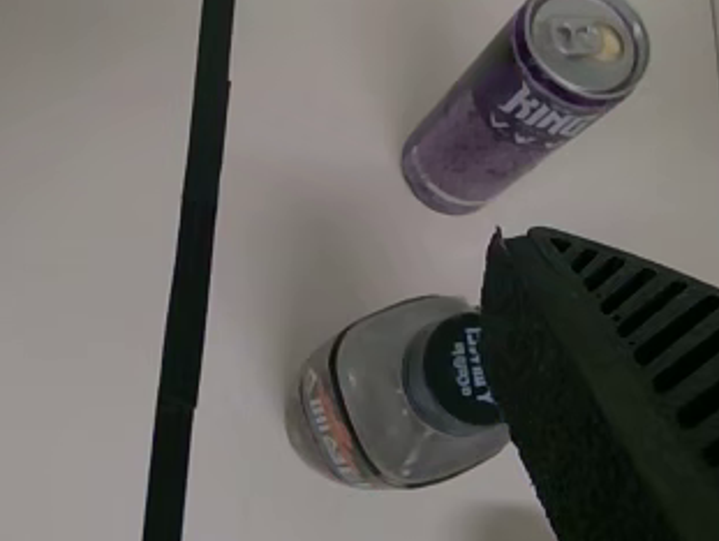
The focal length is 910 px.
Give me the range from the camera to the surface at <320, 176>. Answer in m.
0.492 meters

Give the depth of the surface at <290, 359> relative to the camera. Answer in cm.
46.3 centimeters

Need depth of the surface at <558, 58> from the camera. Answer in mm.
370 millimeters

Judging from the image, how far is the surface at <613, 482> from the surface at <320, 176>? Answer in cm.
41.7 centimeters

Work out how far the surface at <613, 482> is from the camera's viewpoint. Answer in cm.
8.3 centimeters

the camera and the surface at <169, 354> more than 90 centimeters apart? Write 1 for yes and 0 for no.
0

